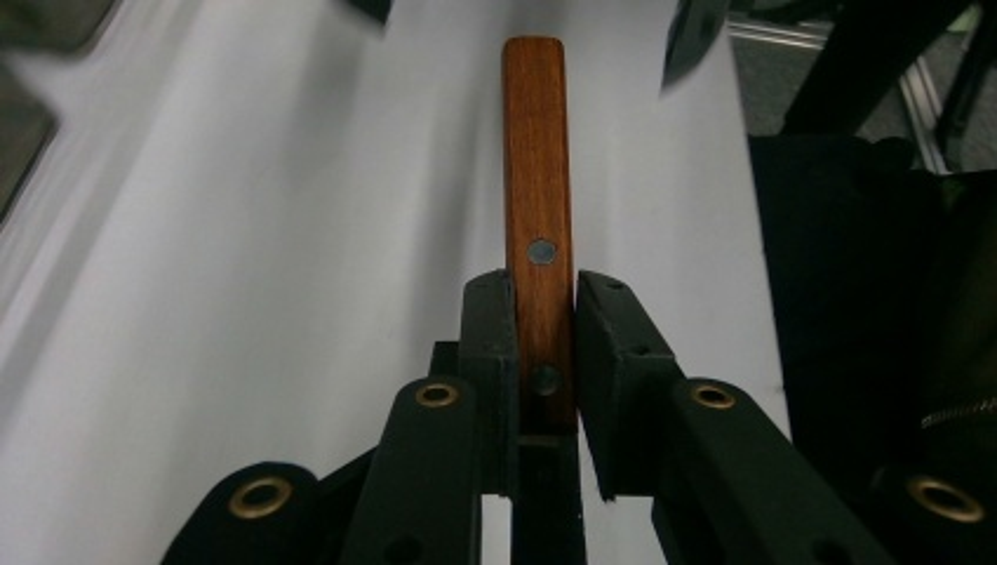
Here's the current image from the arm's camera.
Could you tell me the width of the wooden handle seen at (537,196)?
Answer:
1.2 cm
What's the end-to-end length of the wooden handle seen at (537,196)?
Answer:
8.1 cm
